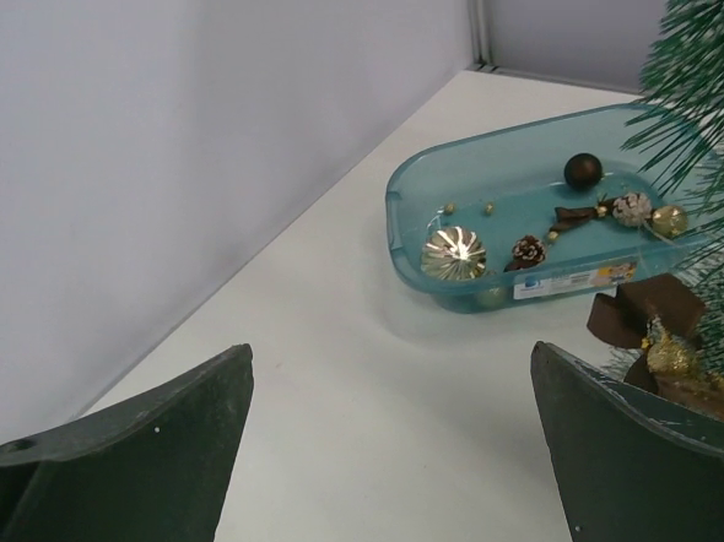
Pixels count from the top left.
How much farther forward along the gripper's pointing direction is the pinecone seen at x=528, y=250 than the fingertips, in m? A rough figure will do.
Roughly 0.31 metres.
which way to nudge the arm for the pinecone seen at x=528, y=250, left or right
Right.
